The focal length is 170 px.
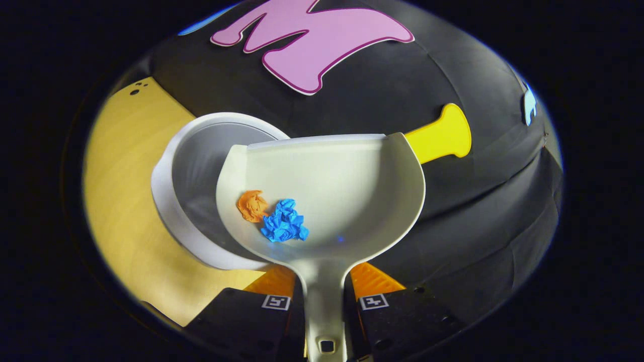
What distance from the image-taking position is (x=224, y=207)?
5.18 inches

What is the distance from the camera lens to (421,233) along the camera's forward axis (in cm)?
45.2

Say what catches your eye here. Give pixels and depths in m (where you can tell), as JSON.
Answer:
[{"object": "blue paper ball", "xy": [284, 227], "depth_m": 0.147}, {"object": "orange paper ball", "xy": [252, 205], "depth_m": 0.152}, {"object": "tabletop", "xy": [121, 201]}, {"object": "garbage bin", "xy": [176, 211]}, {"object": "dustpan", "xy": [351, 191], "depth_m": 0.161}]

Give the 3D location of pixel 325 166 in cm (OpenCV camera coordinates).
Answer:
(0.2, -2.2, 16.7)

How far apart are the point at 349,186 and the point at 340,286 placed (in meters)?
0.11

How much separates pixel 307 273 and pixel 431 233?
20.84 inches

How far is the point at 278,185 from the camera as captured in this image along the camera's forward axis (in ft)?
0.55

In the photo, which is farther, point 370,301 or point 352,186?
point 352,186

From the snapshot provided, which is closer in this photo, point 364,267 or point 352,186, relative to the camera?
point 364,267

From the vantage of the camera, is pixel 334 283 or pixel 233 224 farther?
pixel 233 224

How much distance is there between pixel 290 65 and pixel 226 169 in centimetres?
20.5

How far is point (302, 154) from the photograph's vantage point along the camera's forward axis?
0.565ft

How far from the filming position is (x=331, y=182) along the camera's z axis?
0.16 meters

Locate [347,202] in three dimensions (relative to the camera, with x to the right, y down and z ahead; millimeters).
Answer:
(24, 20, 158)

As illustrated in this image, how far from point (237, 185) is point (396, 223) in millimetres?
167

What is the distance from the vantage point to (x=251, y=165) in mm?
174

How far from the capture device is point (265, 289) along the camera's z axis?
0.08 metres

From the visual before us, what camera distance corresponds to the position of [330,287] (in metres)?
0.09
